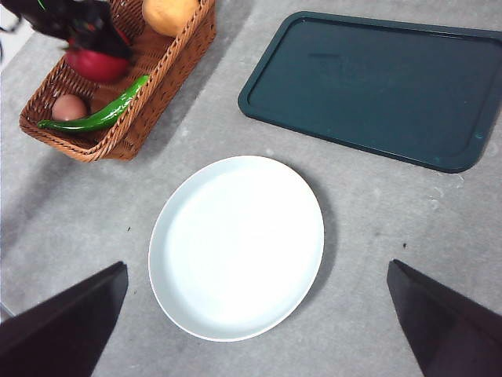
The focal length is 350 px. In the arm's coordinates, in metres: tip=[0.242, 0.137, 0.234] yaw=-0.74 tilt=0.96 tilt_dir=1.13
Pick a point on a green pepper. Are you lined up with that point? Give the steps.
Green pepper: pixel (97, 116)
Going straight down, the gripper lands at: (352, 344)
Error right in the picture: about -0.278 m
Error up in the picture: about 0.269 m
Picture right, in the arm's axes = (cos(yaw), sin(yaw)) = (cos(-0.74), sin(-0.74)) = (0.738, -0.674)
Picture up, in the arm's axes = (-sin(yaw), cos(yaw)) = (0.674, 0.738)
Move = error right * picture right + error up * picture up = -0.278 * (0.738, -0.674) + 0.269 * (0.674, 0.738) = (-0.024, 0.386) m
Goal = tip + move = (0.242, 0.137) + (-0.024, 0.386) = (0.218, 0.523) m
Distance to move = sqrt((-0.024)^2 + 0.386^2) = 0.387 m
Lined up (within 0.02 m)? 0.387 >= 0.02, so no
